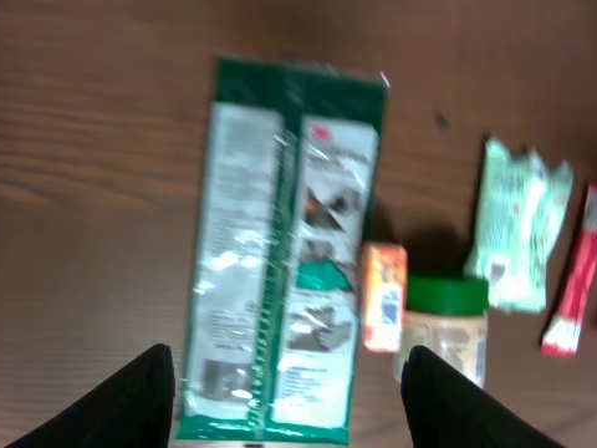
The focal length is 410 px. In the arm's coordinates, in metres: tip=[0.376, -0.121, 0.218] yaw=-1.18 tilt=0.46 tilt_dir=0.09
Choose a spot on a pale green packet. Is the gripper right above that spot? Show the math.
Pale green packet: pixel (524, 197)
Where the gripper would land: (242, 263)
Error right in the image ≈ 0.226 m
Error up in the image ≈ 0.054 m
Image right, in the arm's axes = (cos(yaw), sin(yaw)) = (cos(-1.18), sin(-1.18)) = (0.381, -0.925)
Image up, in the arm's axes = (-sin(yaw), cos(yaw)) = (0.925, 0.381)
Move = error right × image right + error up × image up = 0.226 × (0.381, -0.925) + 0.054 × (0.925, 0.381) = (0.136, -0.188) m
Goal = tip + move = (0.376, -0.121) + (0.136, -0.188) = (0.512, -0.309) m
Length of the move = √(0.136² + (-0.188)²) = 0.232 m
Lined up (within 0.02 m)? 0.232 ≥ 0.02, so no
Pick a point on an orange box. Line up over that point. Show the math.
Orange box: pixel (383, 266)
Where the gripper would land: (242, 263)
Error right in the image ≈ 0.097 m
Error up in the image ≈ 0.002 m
Image right, in the arm's axes = (cos(yaw), sin(yaw)) = (cos(-1.18), sin(-1.18)) = (0.381, -0.925)
Image up, in the arm's axes = (-sin(yaw), cos(yaw)) = (0.925, 0.381)
Move = error right × image right + error up × image up = 0.097 × (0.381, -0.925) + 0.002 × (0.925, 0.381) = (0.039, -0.089) m
Goal = tip + move = (0.376, -0.121) + (0.039, -0.089) = (0.415, -0.210) m
Length of the move = √(0.039² + (-0.089)²) = 0.097 m
Lined up before moving (within 0.02 m)? 0.097 ≥ 0.02, so no
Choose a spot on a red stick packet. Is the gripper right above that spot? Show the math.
Red stick packet: pixel (562, 335)
Where the gripper would land: (242, 263)
Error right in the image ≈ 0.284 m
Error up in the image ≈ -0.066 m
Image right, in the arm's axes = (cos(yaw), sin(yaw)) = (cos(-1.18), sin(-1.18)) = (0.381, -0.925)
Image up, in the arm's axes = (-sin(yaw), cos(yaw)) = (0.925, 0.381)
Move = error right × image right + error up × image up = 0.284 × (0.381, -0.925) + (-0.066) × (0.925, 0.381) = (0.047, -0.288) m
Goal = tip + move = (0.376, -0.121) + (0.047, -0.288) = (0.423, -0.409) m
Length of the move = √(0.047² + (-0.288)²) = 0.292 m
Lined up (within 0.02 m)? 0.292 ≥ 0.02, so no
